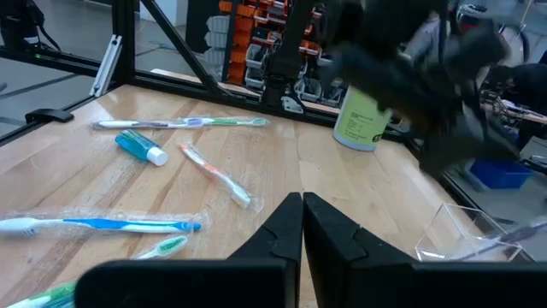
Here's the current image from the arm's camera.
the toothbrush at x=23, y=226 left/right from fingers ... left: 9.7 inches
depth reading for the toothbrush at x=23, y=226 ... 10.1 inches
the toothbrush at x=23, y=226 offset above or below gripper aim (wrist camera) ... down: 3.8 inches
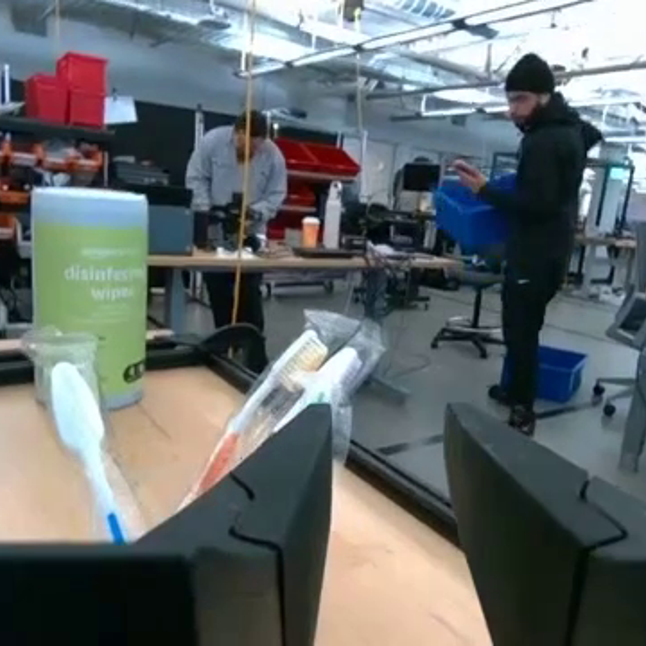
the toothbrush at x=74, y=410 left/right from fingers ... left: 3.8 inches
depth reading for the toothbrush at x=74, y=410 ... 7.6 inches
